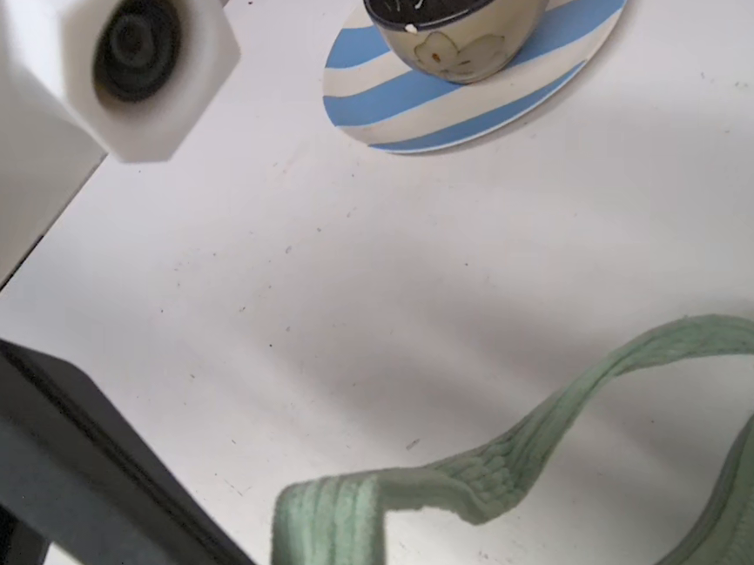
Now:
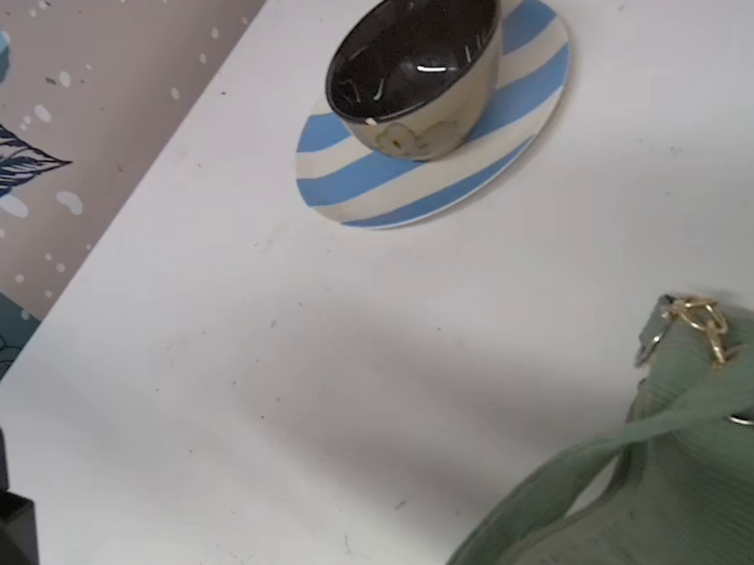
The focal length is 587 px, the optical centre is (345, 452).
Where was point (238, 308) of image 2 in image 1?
[252, 231]
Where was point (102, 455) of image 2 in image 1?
[100, 375]
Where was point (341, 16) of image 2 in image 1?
out of view
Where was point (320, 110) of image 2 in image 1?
[355, 21]
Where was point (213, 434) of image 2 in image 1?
[218, 360]
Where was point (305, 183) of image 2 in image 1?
[332, 101]
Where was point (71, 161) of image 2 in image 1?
hidden
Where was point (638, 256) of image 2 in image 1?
[689, 198]
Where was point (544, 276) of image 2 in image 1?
[585, 214]
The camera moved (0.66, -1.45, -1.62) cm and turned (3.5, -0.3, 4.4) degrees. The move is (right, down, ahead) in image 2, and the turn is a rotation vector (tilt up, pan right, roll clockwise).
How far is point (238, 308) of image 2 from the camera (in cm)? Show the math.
In image 1: (252, 231)
Lens distortion: small, but non-square pixels can throw off triangulation
Depth ≈ 43.7 cm
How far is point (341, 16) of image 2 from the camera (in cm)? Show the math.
In image 1: out of view, so can't triangulate
Depth ≈ 53.4 cm
